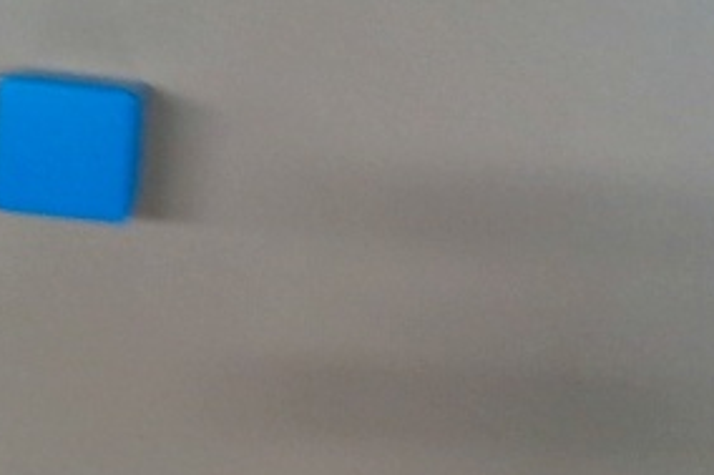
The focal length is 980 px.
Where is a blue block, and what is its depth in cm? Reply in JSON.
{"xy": [66, 131], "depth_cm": 34.9}
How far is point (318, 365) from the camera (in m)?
0.428
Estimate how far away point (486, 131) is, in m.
0.409
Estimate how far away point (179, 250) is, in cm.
41.1
